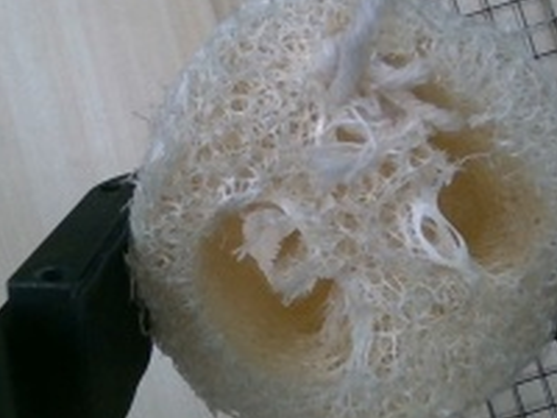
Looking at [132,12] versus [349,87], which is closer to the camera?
[349,87]

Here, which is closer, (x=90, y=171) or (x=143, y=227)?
(x=143, y=227)

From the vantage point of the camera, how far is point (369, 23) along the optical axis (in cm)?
6.4

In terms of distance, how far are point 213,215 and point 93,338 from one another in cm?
2.0

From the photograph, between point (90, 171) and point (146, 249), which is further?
point (90, 171)

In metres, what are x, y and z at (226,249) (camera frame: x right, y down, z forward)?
(-0.006, 0.005, 0.072)

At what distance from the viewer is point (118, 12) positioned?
0.27m

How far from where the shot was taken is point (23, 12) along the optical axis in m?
0.27

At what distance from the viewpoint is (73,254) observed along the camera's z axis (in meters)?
0.07

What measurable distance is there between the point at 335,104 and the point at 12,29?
254 millimetres

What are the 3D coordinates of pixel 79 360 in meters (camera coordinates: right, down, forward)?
(-0.022, 0.017, 0.069)

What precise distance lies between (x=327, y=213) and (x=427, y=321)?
0.02 meters

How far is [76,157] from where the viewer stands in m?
0.27

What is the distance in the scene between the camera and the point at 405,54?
0.07 metres

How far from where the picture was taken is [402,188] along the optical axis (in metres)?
0.07

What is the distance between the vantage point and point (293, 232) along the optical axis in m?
0.07

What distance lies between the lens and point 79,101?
0.890 ft

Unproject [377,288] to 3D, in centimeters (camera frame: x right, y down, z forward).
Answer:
(1.1, 0.9, 6.8)

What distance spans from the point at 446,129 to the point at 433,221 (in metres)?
0.01
